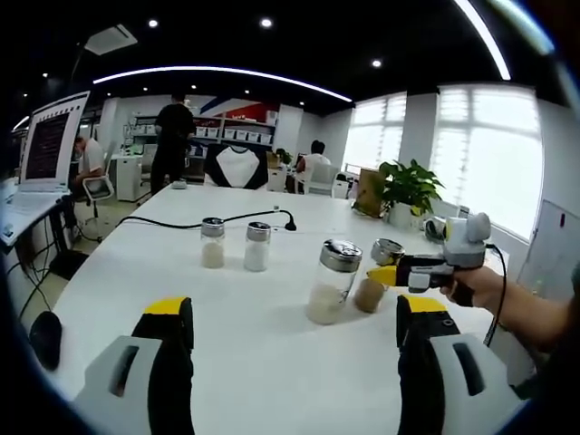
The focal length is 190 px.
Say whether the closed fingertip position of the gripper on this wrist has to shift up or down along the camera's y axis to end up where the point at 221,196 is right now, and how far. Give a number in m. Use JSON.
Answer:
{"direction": "up", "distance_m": 0.141}

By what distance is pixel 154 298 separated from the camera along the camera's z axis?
206 mm

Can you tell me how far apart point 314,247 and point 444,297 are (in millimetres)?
378

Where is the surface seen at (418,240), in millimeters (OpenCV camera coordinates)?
(548, 112, 731)

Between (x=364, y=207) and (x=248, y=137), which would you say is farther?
(x=248, y=137)

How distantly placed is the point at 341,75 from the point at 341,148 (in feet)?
5.817

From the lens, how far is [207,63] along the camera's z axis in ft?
8.366

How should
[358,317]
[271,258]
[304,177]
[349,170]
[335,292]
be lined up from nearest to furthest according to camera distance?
[335,292], [358,317], [271,258], [304,177], [349,170]

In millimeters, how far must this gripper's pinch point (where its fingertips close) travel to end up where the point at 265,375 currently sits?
132

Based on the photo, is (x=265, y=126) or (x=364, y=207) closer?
(x=364, y=207)

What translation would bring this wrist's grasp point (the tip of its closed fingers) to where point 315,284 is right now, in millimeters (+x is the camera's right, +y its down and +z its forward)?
(28, 42, 120)

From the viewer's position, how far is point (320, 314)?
0.242 metres

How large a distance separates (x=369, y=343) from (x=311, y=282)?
16.6 centimetres

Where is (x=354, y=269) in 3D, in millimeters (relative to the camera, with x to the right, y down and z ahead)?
(72, 67, 224)

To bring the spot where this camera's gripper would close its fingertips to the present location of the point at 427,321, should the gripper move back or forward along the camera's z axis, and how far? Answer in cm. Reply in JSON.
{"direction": "back", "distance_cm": 5.8}

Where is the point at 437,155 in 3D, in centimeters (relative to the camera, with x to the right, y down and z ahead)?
(194.5, -83.6, 201.9)

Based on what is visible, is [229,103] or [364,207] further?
[229,103]

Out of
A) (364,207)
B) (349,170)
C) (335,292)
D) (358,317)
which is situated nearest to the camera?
(335,292)

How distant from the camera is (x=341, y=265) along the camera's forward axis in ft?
0.716

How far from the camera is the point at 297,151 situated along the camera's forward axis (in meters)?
5.112

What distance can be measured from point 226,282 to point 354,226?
0.593 m

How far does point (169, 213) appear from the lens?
516 mm

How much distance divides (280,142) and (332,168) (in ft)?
8.901

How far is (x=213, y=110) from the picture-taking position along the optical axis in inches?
167.08

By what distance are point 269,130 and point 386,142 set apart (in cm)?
306.8

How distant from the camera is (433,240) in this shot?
29.29 inches

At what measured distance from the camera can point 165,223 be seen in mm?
445
